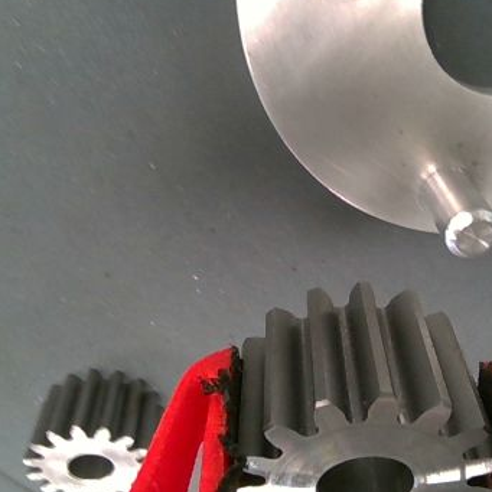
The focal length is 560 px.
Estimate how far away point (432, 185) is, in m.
0.15
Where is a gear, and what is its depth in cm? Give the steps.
Location: (364, 436)
Endpoints: (241, 419), (485, 419)
Span in pixels = 485 - 241 = 244 px
True span ≈ 3.6 cm
Distance from the camera = focal length * true span / span in pixels = 560 * 3.6 / 244 = 8.3 cm
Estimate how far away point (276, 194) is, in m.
0.16
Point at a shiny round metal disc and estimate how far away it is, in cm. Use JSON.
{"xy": [358, 95], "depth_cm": 13.8}
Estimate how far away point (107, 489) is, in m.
0.19
